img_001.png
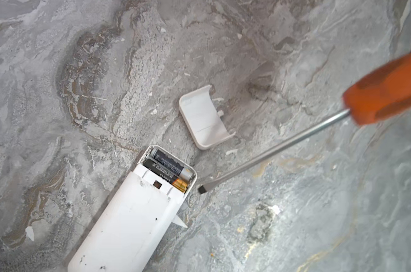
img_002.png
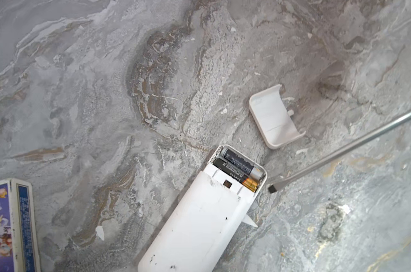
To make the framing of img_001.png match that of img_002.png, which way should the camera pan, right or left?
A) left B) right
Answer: A) left
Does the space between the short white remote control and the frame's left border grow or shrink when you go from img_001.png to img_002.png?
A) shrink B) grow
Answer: B) grow
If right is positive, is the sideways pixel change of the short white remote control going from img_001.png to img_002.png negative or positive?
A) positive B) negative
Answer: A) positive
